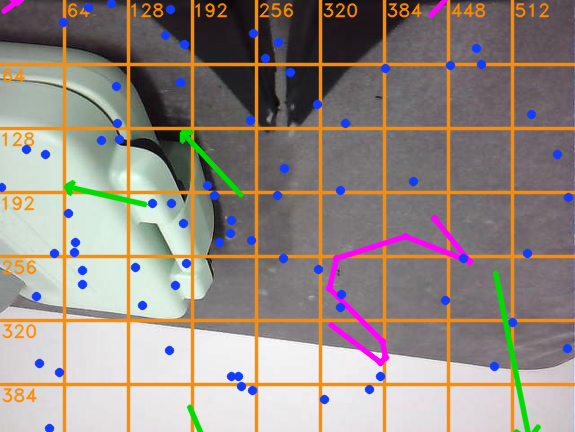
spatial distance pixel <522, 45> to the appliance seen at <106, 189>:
235 millimeters.
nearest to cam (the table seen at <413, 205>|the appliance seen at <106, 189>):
The appliance.
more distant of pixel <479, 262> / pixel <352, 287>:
Pixel <352, 287>.
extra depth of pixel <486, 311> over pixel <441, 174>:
187 millimeters.
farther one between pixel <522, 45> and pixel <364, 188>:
Pixel <364, 188>.
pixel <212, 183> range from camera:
351 millimeters.
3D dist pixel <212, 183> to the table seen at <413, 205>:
170 millimeters.
